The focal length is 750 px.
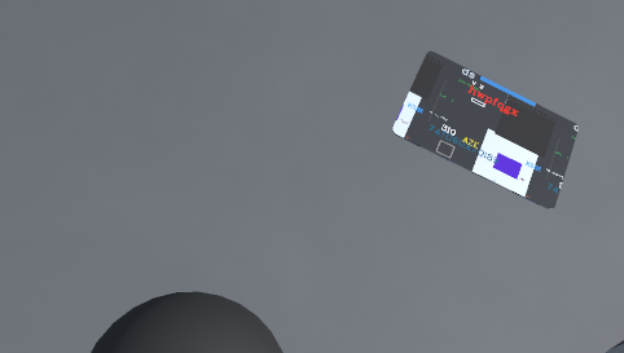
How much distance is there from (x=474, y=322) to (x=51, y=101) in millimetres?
199

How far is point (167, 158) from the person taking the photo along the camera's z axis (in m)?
0.322

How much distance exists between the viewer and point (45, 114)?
32.1 centimetres

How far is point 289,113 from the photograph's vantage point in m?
0.342

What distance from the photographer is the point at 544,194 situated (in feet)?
1.137

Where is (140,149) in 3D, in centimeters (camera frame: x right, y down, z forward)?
(-7.0, -1.1, 32.1)

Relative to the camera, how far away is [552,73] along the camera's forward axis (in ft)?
1.251

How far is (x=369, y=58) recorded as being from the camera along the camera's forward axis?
36.3 centimetres

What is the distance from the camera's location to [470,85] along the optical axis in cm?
36.7

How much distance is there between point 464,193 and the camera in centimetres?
34.0

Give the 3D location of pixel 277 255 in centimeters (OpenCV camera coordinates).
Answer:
(-1.4, 3.3, 31.1)
